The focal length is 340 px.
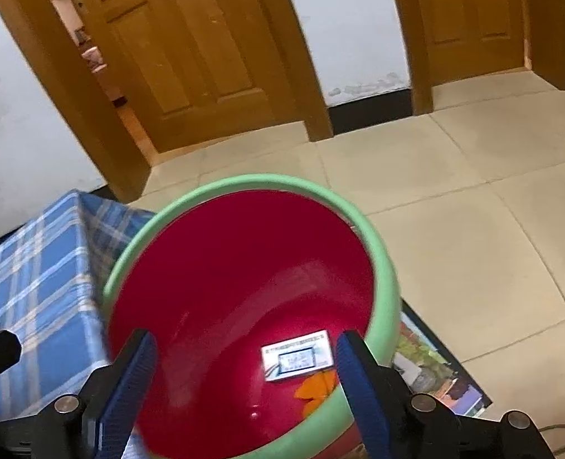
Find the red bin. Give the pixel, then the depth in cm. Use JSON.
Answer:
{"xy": [257, 288], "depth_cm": 39.5}

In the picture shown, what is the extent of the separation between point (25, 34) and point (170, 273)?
125.9cm

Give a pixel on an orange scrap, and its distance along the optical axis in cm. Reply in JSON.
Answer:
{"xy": [315, 389], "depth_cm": 38.5}

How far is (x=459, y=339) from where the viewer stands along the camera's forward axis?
2.142 feet

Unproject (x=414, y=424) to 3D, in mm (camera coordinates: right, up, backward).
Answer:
(33, -46, -69)

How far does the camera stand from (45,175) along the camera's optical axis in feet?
4.30

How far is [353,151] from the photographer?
1235 millimetres

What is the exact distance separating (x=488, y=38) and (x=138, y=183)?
184.9 centimetres

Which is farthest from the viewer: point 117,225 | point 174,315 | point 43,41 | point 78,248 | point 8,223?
point 8,223

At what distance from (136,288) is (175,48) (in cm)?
134.9

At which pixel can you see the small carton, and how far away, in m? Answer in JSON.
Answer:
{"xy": [298, 361], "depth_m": 0.412}

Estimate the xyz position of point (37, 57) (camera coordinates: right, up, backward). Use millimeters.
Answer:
(-901, 673, -936)

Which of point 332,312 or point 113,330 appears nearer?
point 113,330

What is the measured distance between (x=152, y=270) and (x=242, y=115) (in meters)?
1.33

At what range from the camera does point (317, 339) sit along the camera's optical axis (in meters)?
0.42

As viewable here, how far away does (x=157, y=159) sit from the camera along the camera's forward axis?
168.1 centimetres

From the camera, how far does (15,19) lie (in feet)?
2.65

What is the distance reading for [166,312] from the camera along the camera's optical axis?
33.7 cm

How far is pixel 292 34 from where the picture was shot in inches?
41.09
